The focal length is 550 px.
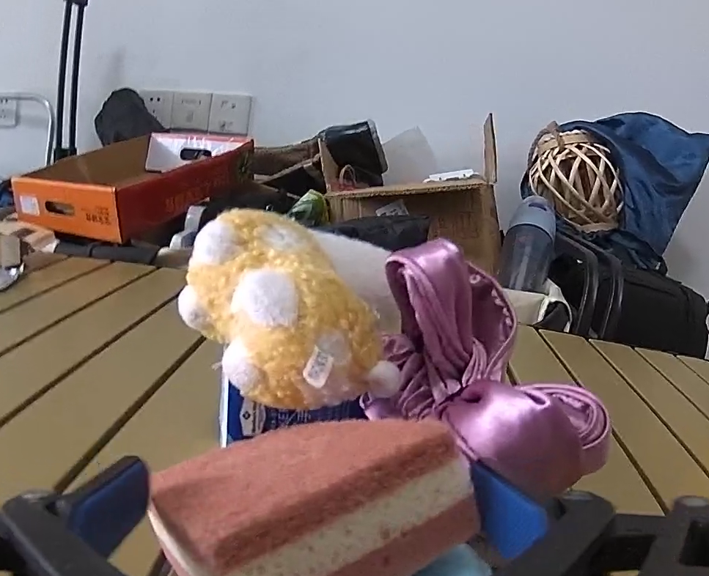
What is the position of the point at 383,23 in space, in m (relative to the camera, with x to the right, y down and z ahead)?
(0.068, -0.548, 1.033)

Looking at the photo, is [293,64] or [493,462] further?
[293,64]

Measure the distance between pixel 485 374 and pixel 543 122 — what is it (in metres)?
0.982

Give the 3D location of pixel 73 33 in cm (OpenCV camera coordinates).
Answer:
(-51.9, -50.0, 85.8)

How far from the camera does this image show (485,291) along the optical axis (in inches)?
9.10

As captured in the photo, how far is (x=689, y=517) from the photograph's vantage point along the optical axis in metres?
0.075

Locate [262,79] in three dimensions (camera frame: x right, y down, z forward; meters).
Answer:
(-0.186, -0.439, 1.073)

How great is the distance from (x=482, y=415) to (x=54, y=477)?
0.602 ft

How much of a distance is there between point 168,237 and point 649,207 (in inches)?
31.79

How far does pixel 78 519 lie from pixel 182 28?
1.186 metres

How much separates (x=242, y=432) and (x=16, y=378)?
0.164 meters

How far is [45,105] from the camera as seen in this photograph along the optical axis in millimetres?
1084

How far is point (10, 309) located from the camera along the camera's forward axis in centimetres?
39.9

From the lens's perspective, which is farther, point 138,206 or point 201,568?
point 138,206

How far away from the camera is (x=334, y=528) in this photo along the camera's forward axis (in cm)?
10.1

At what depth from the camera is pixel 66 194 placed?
2.085 feet

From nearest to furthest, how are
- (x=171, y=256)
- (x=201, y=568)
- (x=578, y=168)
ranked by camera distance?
(x=201, y=568)
(x=171, y=256)
(x=578, y=168)

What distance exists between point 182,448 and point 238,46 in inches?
39.93

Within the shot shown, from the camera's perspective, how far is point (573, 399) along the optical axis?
17.7cm

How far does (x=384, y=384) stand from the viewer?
0.197 m

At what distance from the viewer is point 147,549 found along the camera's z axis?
0.579ft

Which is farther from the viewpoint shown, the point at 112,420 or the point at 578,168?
the point at 578,168

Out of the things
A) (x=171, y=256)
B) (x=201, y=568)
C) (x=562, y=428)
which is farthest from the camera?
(x=171, y=256)
